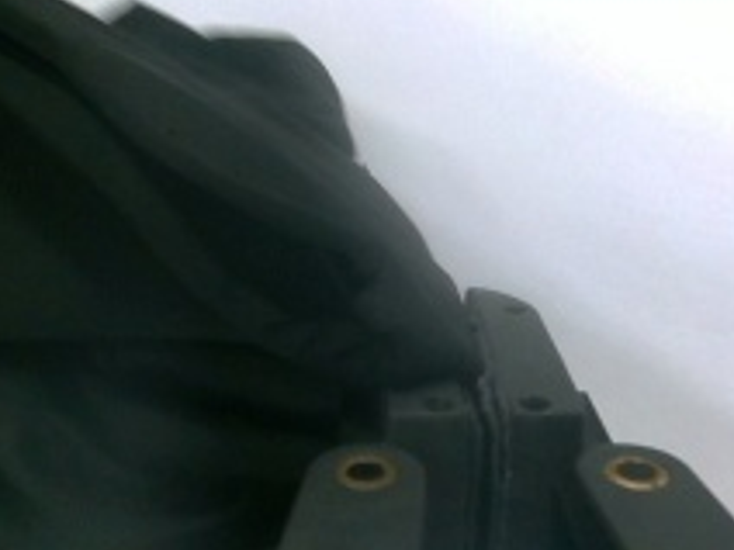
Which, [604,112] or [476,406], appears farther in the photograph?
[604,112]

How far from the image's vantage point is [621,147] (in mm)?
243

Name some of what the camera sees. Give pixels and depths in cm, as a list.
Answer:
- cloth [1,288]: 15.7 cm

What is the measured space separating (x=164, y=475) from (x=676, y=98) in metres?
0.207

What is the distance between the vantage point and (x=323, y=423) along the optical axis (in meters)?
0.136

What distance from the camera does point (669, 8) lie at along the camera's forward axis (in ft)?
0.938

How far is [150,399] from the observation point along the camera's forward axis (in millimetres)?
149

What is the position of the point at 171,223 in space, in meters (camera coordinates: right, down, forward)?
(-0.032, -0.009, 0.126)

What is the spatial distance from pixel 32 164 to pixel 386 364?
88mm

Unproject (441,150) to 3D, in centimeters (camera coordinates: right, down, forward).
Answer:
(2.5, -4.1, 24.9)

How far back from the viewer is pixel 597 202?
0.230 meters

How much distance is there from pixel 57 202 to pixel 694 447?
0.506 ft

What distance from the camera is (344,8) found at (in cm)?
30.2

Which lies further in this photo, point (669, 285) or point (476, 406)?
point (669, 285)

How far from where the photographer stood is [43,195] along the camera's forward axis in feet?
0.486

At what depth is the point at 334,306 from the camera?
11.1 centimetres

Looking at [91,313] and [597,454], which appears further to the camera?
[91,313]

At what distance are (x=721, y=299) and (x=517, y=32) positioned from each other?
13.2 centimetres
